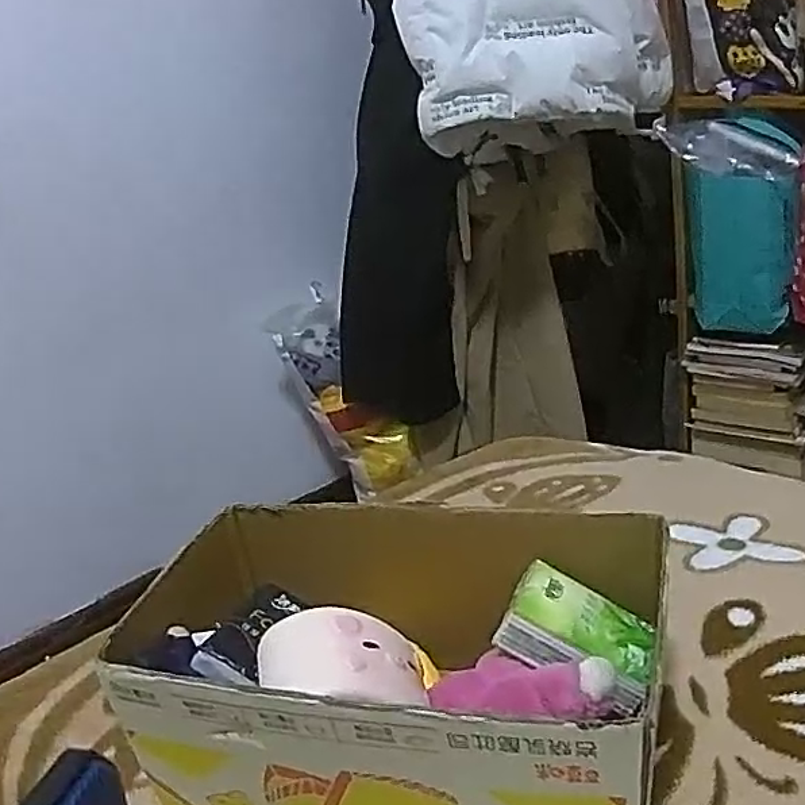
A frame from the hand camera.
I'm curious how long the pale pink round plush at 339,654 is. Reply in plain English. Maybe 7.0 centimetres.
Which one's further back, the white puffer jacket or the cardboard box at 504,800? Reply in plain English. Farther: the white puffer jacket
